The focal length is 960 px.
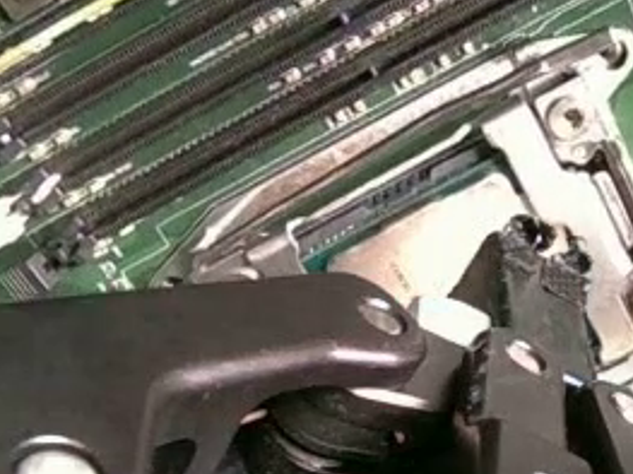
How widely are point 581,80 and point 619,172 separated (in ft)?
0.06

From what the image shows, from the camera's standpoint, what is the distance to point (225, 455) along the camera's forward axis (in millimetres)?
109

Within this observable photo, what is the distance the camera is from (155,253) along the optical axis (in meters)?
0.19

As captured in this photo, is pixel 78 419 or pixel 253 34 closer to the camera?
pixel 78 419

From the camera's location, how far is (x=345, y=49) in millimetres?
173

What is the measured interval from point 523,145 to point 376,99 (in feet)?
0.09

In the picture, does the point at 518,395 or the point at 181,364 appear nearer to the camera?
the point at 181,364

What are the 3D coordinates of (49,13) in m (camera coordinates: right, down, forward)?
(-0.044, -0.037, 0.171)

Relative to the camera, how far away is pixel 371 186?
0.578 feet

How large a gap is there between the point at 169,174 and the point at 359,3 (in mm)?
45

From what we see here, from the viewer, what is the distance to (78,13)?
171 millimetres

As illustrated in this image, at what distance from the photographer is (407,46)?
0.17 m

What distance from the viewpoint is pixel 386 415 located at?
109 mm

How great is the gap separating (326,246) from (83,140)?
0.05 m

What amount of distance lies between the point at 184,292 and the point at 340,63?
0.275 feet

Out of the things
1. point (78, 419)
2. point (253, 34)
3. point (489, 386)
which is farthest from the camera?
point (253, 34)

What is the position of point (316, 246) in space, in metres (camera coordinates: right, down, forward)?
(0.000, 0.002, 0.183)

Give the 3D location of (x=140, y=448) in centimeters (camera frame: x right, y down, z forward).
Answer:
(-1.4, 1.7, 7.8)

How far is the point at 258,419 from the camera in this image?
0.11 metres

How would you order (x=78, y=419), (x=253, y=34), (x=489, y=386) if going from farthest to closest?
(x=253, y=34), (x=489, y=386), (x=78, y=419)

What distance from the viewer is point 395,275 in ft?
0.59

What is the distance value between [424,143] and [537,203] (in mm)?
24
